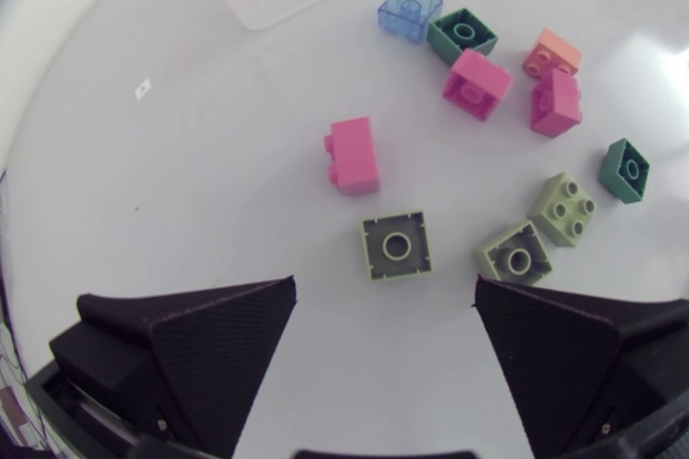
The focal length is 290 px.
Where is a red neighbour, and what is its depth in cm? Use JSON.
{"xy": [354, 153], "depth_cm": 13.3}
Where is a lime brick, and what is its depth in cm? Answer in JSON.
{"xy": [397, 244], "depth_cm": 14.2}
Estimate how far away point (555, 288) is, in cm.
15.5
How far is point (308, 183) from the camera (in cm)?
16.2
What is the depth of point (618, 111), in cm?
16.8
